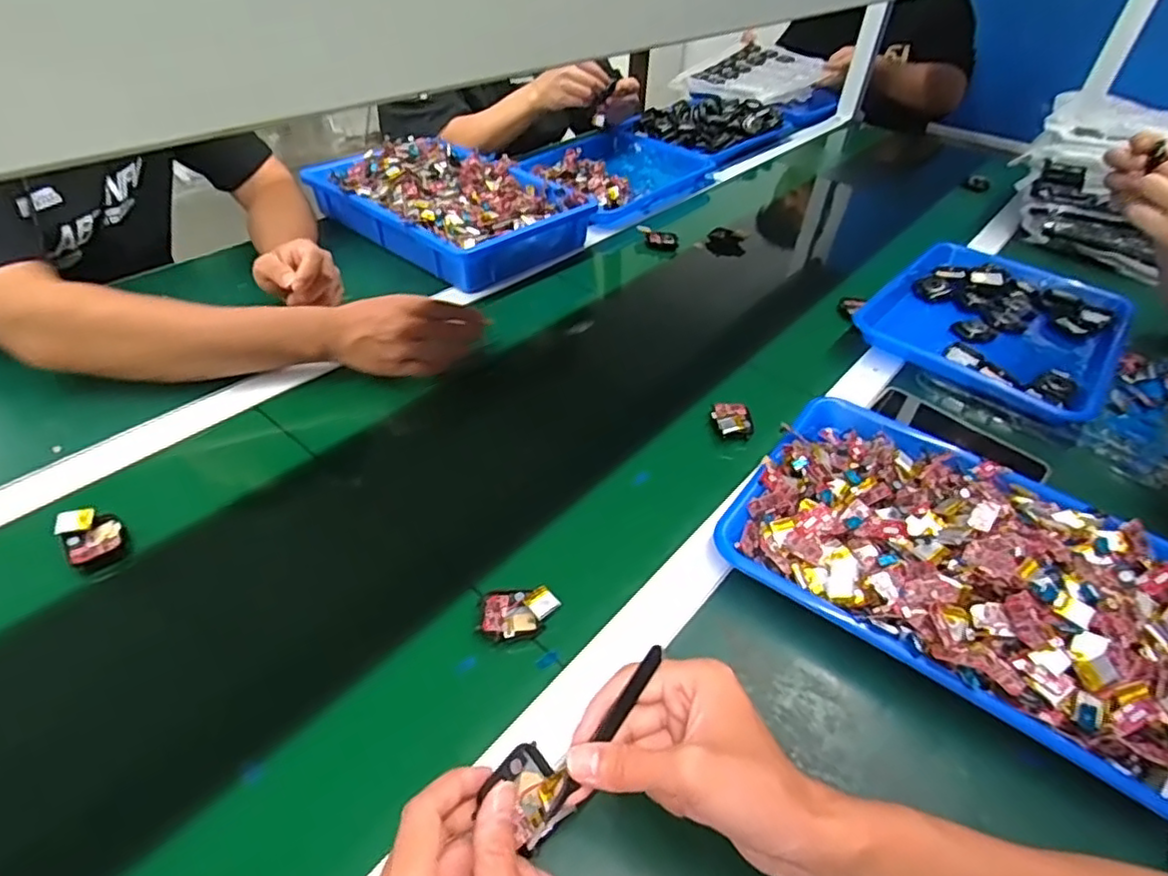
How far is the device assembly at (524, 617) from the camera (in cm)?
45.5
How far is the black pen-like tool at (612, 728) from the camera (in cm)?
34.3
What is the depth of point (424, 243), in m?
0.88
